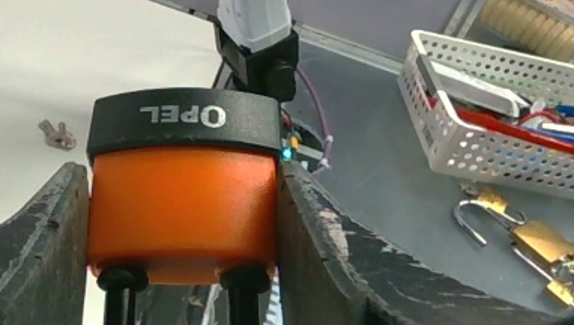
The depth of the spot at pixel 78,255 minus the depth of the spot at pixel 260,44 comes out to -50.5 centimetres.
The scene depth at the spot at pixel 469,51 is 93.8 centimetres.
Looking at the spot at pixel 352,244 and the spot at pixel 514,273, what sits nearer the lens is the spot at pixel 352,244.
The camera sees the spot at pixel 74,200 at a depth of 11.8 centimetres.
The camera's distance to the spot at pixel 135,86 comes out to 75.2 centimetres.
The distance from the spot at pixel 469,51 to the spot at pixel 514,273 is 33.8 centimetres.
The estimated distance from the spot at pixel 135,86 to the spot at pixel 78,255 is 65.4 centimetres.
